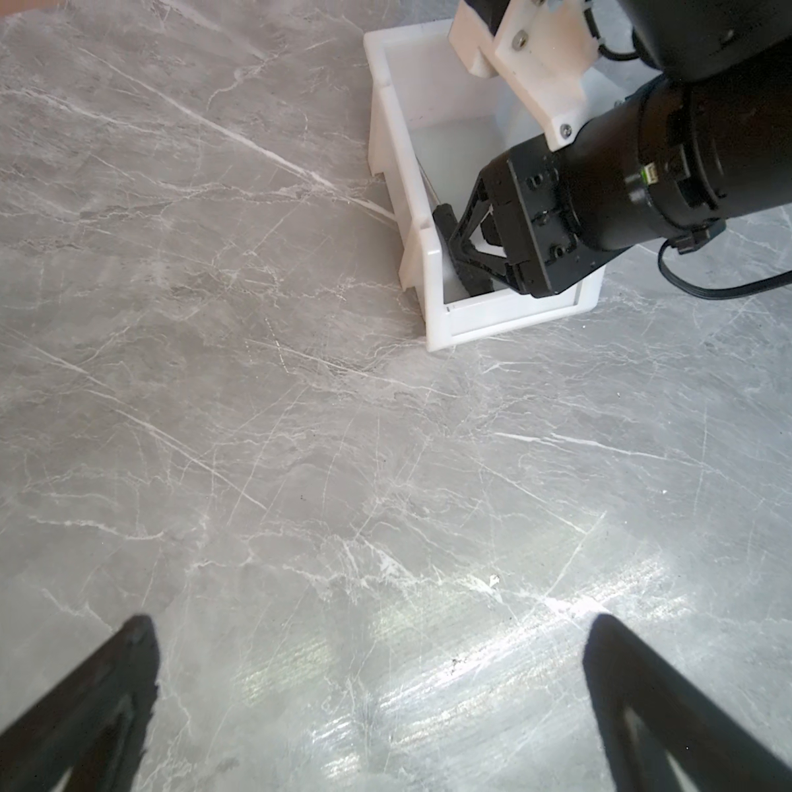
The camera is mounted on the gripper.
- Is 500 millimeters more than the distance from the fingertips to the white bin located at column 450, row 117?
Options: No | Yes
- Yes
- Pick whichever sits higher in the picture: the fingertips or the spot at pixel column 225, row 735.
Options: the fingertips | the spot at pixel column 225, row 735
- the fingertips
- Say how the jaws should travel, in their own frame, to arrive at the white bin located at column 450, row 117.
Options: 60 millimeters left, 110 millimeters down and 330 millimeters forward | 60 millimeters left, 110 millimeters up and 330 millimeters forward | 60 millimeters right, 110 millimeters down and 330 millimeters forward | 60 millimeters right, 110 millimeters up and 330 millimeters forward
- 60 millimeters right, 110 millimeters up and 330 millimeters forward
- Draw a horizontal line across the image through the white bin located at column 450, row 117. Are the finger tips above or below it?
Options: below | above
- below
